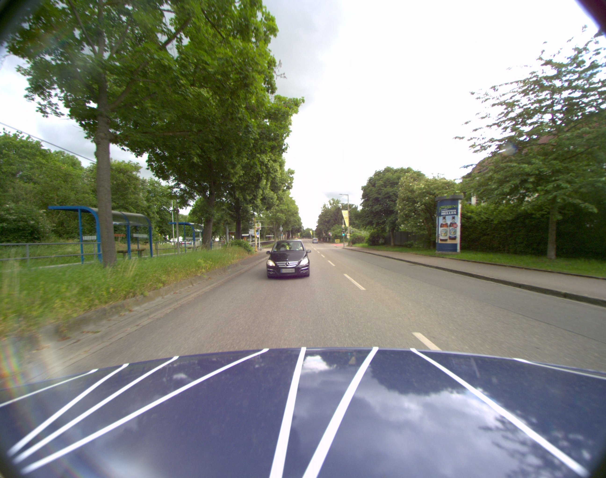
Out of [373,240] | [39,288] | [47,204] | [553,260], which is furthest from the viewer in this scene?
[373,240]

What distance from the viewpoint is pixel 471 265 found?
36.8 ft

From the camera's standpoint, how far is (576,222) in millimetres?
9750

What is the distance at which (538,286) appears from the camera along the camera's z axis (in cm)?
664

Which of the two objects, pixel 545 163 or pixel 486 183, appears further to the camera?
pixel 486 183

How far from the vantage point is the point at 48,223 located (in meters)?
17.6

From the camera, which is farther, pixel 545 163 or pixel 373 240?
pixel 373 240

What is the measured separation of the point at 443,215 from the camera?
47.1ft

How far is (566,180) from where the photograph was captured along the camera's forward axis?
7434 mm

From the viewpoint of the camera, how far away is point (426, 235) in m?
19.2

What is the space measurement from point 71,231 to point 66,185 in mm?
4282

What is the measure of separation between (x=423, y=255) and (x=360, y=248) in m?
15.5

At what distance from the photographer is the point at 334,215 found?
7831 centimetres

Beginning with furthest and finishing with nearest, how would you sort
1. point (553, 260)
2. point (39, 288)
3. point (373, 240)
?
point (373, 240) > point (553, 260) > point (39, 288)

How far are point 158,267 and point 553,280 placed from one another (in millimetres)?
12796

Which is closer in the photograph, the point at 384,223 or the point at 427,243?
the point at 427,243

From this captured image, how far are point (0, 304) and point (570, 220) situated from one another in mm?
18329

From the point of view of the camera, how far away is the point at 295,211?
43599mm

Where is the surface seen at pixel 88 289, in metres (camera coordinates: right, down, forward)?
(-4.28, 0.97, 4.24)

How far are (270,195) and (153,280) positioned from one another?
53.2 ft

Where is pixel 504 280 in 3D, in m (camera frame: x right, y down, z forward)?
(7.14, 1.40, 7.59)

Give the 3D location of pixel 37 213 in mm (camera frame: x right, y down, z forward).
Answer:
(-19921, -2094, 15902)

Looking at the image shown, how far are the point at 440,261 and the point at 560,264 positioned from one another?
5.07 m
